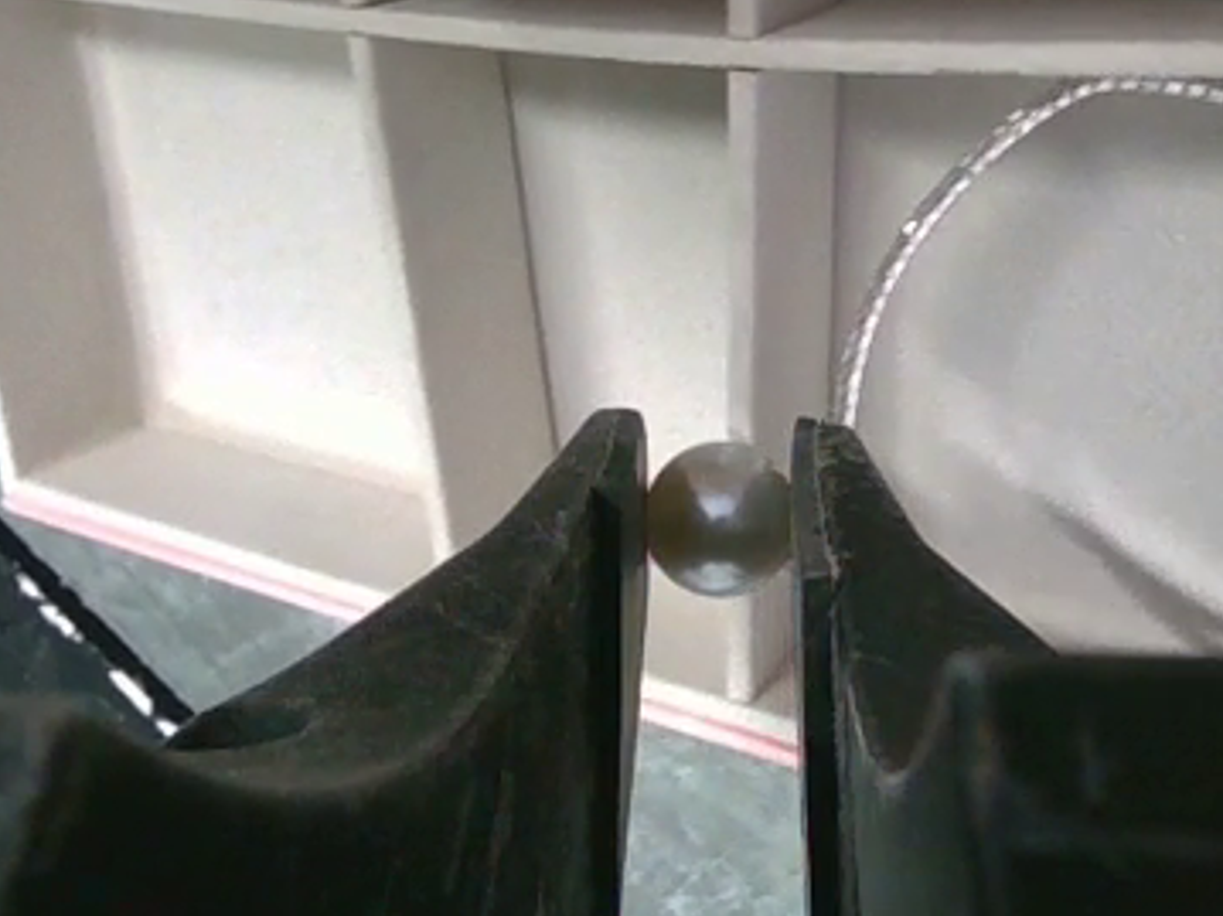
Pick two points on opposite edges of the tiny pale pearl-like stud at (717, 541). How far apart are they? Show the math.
True size ≈ 1.5 cm
Opposite edges: (717, 444), (717, 594)
Apparent size = 594 - 444 = 150 px
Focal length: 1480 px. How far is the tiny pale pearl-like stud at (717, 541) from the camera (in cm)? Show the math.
Depth = focal length * true size / apparent size = 1480 * 1.5 / 150 = 14.8 cm
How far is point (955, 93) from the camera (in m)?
0.165
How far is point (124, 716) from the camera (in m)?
0.287
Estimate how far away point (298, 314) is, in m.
0.225
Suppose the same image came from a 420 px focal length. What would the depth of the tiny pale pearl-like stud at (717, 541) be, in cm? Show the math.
Depth = focal length * true size / apparent size = 420 * 1.5 / 150 = 4.2 cm
